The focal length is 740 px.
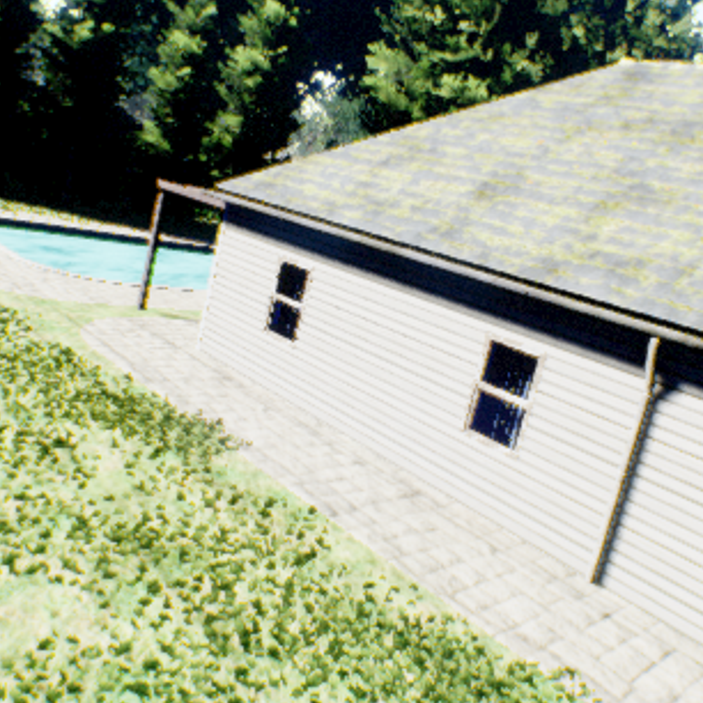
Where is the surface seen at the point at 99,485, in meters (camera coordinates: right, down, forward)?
(-2.96, 1.56, 8.88)

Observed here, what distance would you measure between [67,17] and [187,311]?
76.0 ft

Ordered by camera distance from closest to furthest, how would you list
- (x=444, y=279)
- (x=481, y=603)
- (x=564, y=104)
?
(x=481, y=603), (x=444, y=279), (x=564, y=104)

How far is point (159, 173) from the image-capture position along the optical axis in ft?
127

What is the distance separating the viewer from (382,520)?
9.76 m

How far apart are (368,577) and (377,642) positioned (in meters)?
1.24

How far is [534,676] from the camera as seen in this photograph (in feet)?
23.6

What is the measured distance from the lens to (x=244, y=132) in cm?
4154

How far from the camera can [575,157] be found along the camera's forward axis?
12040 millimetres

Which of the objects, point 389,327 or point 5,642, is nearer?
point 5,642

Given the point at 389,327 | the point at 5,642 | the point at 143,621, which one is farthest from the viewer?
the point at 389,327

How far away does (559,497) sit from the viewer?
9802 mm

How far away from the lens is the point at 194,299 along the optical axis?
2107cm

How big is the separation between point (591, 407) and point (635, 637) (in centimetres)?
272

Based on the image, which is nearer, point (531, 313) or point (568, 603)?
point (568, 603)

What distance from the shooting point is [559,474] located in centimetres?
981

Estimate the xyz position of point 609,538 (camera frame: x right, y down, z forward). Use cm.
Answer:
(325, 233, 930)

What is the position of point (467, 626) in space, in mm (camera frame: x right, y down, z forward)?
(1209, 2816, 7747)

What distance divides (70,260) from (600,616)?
26386mm

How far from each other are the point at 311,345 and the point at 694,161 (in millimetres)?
7011

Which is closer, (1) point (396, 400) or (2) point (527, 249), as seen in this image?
(2) point (527, 249)

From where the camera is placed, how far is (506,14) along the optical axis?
39452 mm

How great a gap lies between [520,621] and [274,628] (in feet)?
9.22
